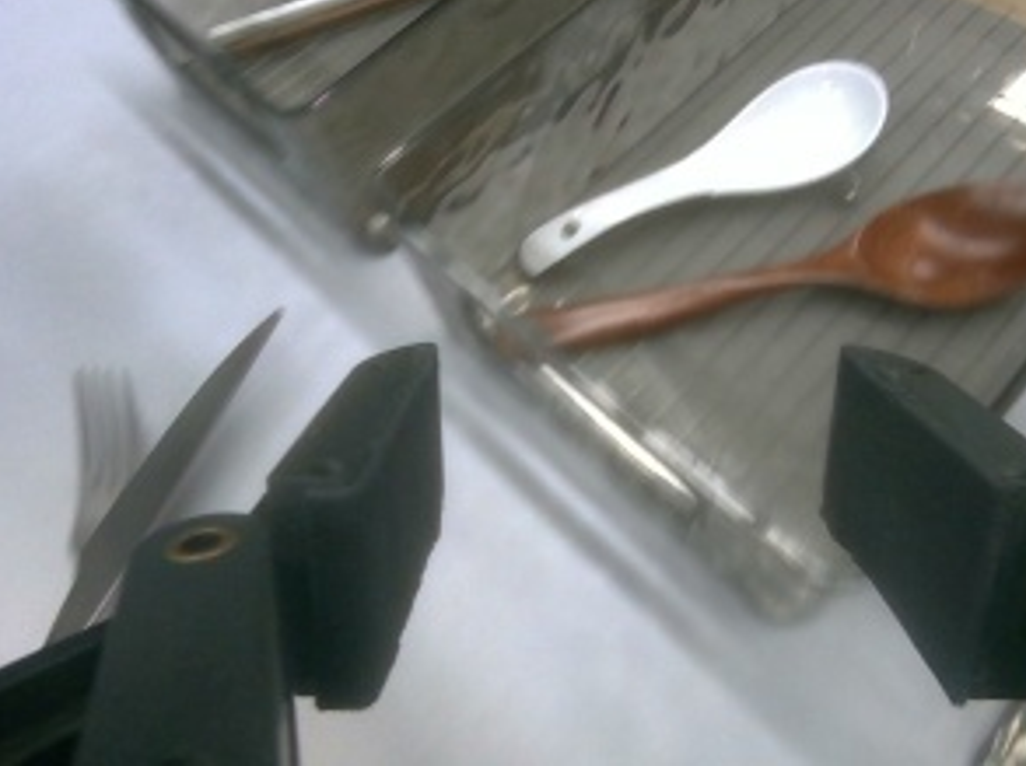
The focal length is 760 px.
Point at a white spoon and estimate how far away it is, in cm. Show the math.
Pixel: (800, 131)
Opposite edges: (523, 268), (884, 88)
Apparent size = √((884 - 523)² + (268 - 88)²) = 403 px
Actual size ≈ 13.5 cm
Distance = focal length × actual size / apparent size = 760 × 13.5 / 403 = 25.5 cm
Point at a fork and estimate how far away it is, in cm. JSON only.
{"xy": [110, 435], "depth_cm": 26.1}
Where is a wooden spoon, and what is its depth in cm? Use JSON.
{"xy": [950, 250], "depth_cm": 22.7}
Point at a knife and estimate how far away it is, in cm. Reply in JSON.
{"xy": [120, 529], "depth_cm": 24.4}
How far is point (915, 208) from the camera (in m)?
0.238
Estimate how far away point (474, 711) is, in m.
0.208
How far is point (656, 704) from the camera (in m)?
0.204
